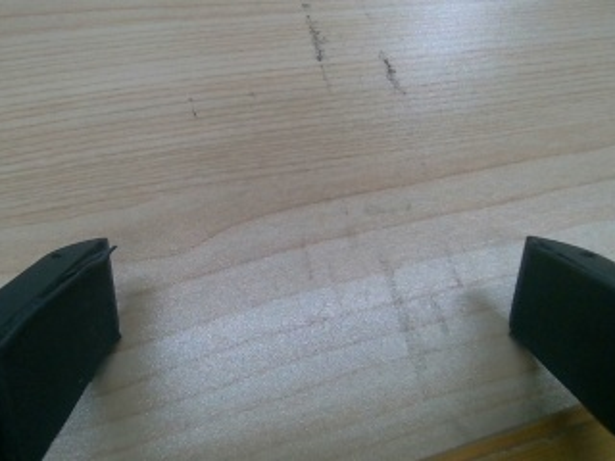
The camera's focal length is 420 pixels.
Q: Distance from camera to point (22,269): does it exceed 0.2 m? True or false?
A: False
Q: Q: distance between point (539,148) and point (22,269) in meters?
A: 0.148 m
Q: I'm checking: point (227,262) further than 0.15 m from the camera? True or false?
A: False
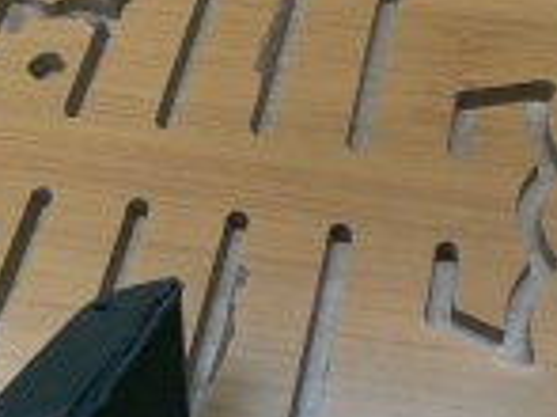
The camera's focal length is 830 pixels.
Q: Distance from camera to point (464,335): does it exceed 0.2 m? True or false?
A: False
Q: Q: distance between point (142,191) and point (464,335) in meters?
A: 0.053 m
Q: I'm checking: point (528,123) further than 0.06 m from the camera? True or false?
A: True
